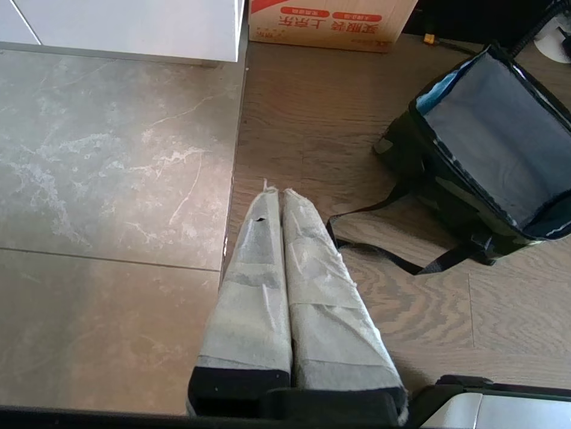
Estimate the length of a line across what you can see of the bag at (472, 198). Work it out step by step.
Physical span ~ 27.4 cm
Endpoints: (394, 120), (522, 248)
Span in pixels = sqrt((522 - 394)**2 + (248 - 120)**2) = 181 px
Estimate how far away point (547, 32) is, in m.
0.846
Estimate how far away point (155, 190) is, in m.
0.744
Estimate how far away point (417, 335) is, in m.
0.669
